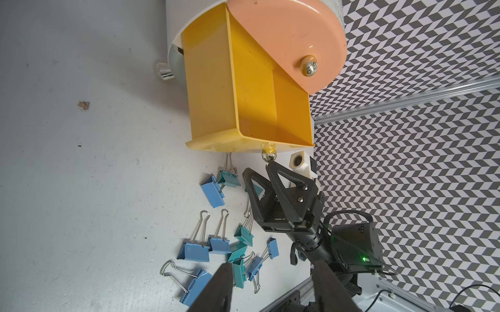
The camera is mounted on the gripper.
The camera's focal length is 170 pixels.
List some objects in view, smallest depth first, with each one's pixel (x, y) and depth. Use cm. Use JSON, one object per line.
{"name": "blue binder clip", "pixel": [191, 251], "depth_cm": 29.1}
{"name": "blue binder clip", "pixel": [196, 285], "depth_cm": 29.9}
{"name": "blue binder clip", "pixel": [212, 191], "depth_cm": 32.9}
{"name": "blue binder clip", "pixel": [217, 246], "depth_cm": 33.7}
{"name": "blue binder clip", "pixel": [238, 250], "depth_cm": 38.0}
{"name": "teal binder clip", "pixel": [242, 234], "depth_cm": 39.7}
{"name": "blue binder clip", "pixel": [243, 234], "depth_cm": 40.1}
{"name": "blue binder clip", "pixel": [253, 268], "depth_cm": 42.2}
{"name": "blue binder clip", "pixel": [272, 245], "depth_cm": 50.8}

